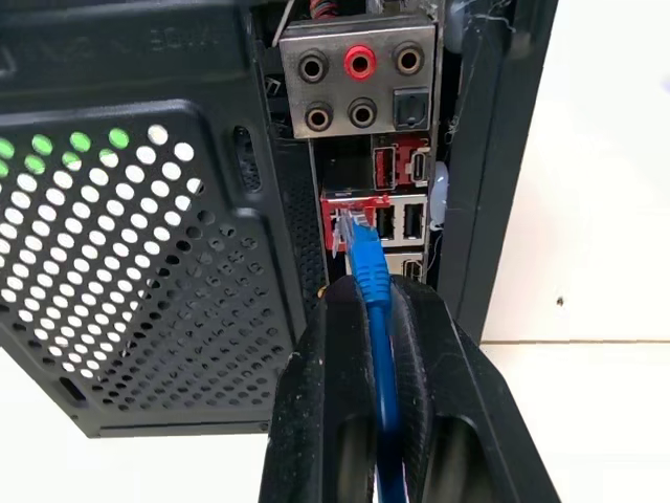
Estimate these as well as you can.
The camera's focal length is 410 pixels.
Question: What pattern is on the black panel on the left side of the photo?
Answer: It has rows of small holes forming a perforated grid.

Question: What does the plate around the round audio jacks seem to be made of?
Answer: It seems to be made of metal.

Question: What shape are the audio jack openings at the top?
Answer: Round

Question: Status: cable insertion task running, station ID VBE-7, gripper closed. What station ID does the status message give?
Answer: The station ID is VBE-7.

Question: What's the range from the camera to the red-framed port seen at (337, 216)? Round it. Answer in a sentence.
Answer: Looking through the camera, the red-framed port seen at (337, 216) is about 0.13 meters away.

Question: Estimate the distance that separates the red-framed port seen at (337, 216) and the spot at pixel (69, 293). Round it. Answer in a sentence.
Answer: The real-world distance between the red-framed port seen at (337, 216) and the spot at pixel (69, 293) is approximately 0.10 meters.

